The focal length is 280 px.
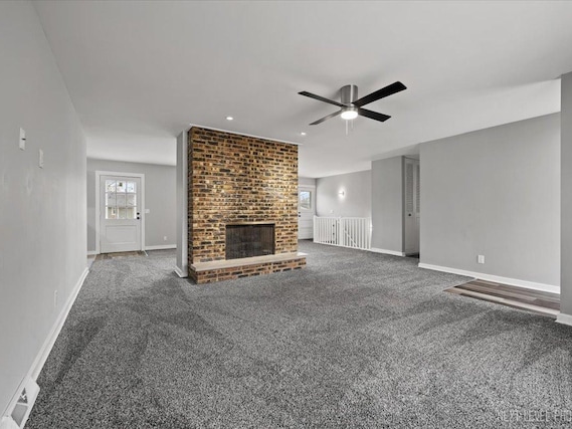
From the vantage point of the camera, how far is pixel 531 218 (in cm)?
391

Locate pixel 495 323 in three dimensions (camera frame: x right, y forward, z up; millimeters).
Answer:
(2050, 2672, -1063)

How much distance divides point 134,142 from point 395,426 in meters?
5.73

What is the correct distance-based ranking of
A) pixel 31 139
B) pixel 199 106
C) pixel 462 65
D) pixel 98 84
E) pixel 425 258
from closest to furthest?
pixel 31 139 → pixel 462 65 → pixel 98 84 → pixel 199 106 → pixel 425 258

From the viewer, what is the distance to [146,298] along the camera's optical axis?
346 centimetres

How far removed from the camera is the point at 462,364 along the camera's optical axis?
1.94 metres

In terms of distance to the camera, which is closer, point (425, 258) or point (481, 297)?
point (481, 297)

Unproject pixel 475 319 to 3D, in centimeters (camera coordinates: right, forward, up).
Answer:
(191, 274, -106)

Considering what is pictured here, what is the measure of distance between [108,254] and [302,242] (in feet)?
17.7

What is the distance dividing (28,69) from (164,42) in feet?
2.96

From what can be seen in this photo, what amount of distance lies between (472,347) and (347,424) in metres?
1.43

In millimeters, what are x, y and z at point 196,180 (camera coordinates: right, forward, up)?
(-1375, 4354, 528)

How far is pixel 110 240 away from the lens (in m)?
7.17

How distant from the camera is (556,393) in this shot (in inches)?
63.7

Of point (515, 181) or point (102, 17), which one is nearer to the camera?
point (102, 17)

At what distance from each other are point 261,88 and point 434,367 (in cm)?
296

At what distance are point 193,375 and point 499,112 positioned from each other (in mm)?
4577

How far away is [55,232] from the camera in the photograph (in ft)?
8.55

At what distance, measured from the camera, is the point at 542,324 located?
264 cm

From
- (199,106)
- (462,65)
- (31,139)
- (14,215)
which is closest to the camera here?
(14,215)

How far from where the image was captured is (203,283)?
4106mm

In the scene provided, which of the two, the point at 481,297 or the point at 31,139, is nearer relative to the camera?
the point at 31,139

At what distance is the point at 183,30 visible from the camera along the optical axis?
209 cm
